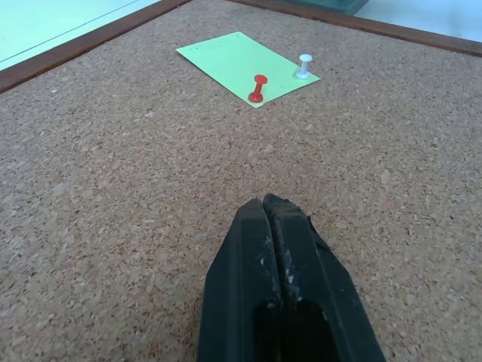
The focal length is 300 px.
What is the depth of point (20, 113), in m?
0.142
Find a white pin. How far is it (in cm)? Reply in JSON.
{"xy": [305, 67], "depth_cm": 16.4}
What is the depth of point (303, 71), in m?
0.165
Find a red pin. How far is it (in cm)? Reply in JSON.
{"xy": [257, 90], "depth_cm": 15.0}
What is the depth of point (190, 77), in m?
0.167
